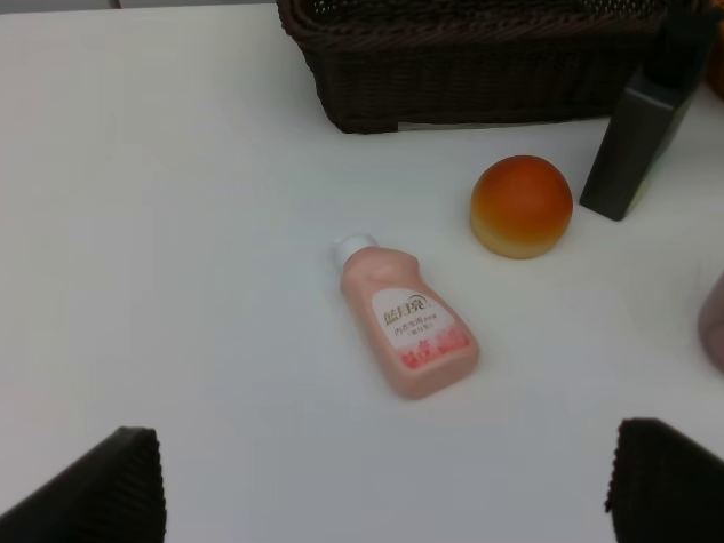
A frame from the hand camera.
Q: Compute the depth of the dark green bottle at pixel (643, 135) in camera coordinates. In mm, please. Number only.
A: 432
Q: Compare the depth of pixel (351, 173) and pixel (451, 312). Which is farther?
A: pixel (351, 173)
Q: distance camera the peach-like fruit at pixel (519, 207)
In mm, please. Number only.
A: 449
Q: Q: distance between the dark green bottle at pixel (643, 135) and pixel (398, 62), in mm? Number only.
A: 170
Q: closer one? pixel (329, 113) / the pink bottle at pixel (406, 334)
A: pink bottle at pixel (406, 334)
Q: Which is at a greater distance from the camera, pixel (148, 168) or pixel (553, 321)?
A: pixel (148, 168)
Q: Compute the depth of pixel (398, 62) in camera coordinates. In mm, please. Number only.
A: 489
